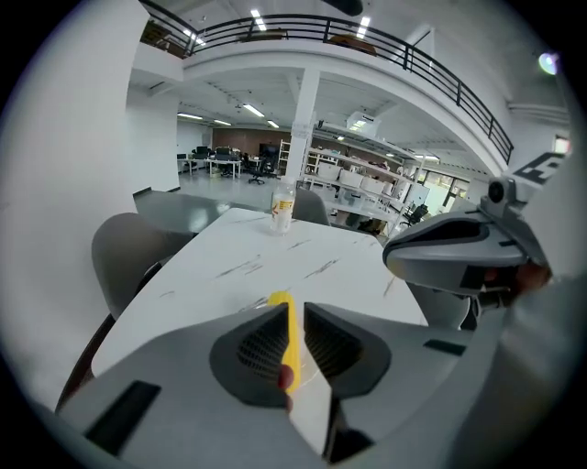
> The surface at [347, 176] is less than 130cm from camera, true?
Nope
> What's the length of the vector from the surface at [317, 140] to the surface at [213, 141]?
Around 4733mm, point to point.
